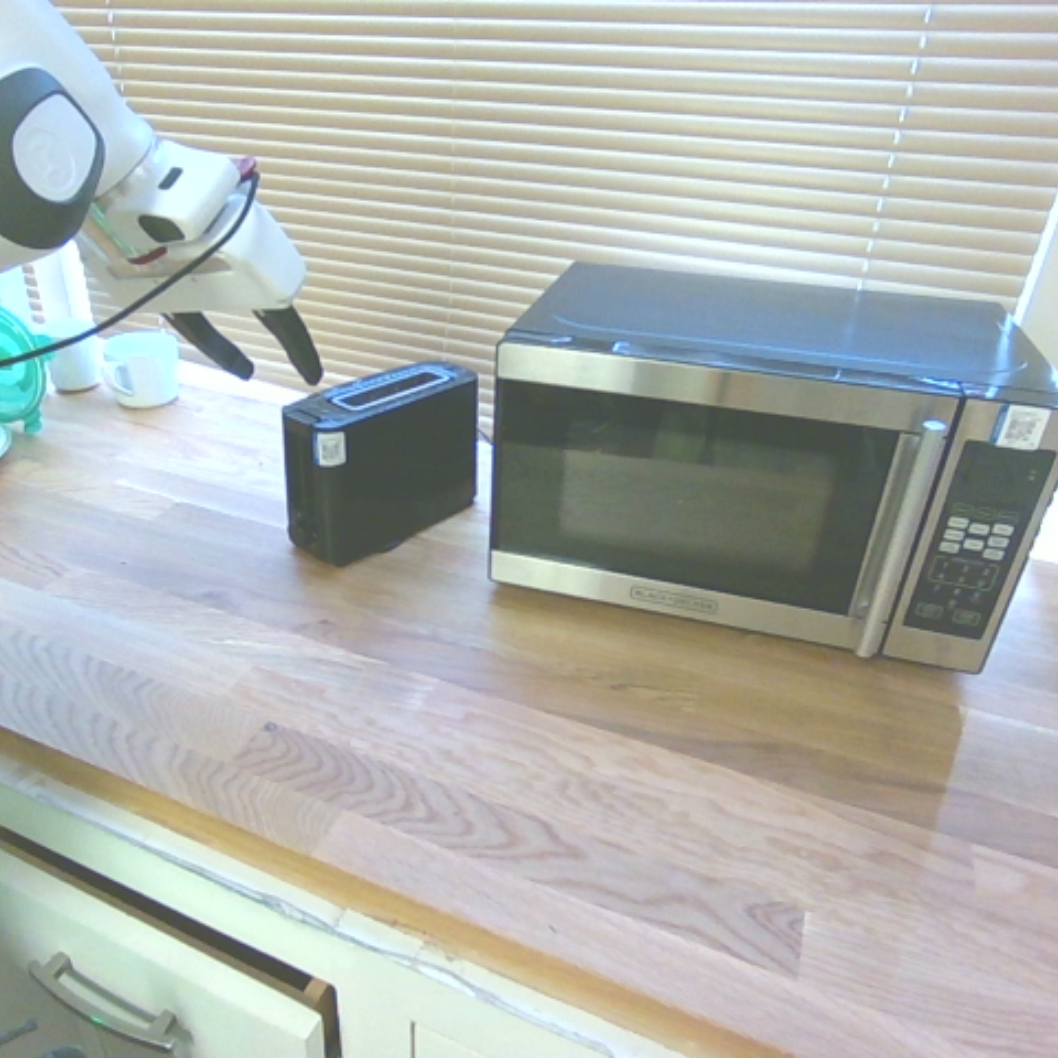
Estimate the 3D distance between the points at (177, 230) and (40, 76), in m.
0.12
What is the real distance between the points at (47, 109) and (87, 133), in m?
0.03
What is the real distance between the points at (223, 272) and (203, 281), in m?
0.03
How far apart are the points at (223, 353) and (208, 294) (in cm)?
10.1
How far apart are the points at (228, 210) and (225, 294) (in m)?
0.07
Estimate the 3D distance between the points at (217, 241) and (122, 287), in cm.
16.2
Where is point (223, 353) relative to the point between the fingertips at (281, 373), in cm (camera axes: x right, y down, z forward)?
-4.9, -1.6, -0.5
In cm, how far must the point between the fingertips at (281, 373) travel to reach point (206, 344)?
6.7
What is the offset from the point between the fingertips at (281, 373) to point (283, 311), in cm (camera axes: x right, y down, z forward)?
1.9, -3.2, -8.7
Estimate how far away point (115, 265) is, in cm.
68.4
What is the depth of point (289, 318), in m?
0.68
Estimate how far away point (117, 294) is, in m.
0.72
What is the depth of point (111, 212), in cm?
58.2
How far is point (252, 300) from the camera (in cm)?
64.4
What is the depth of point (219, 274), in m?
0.63
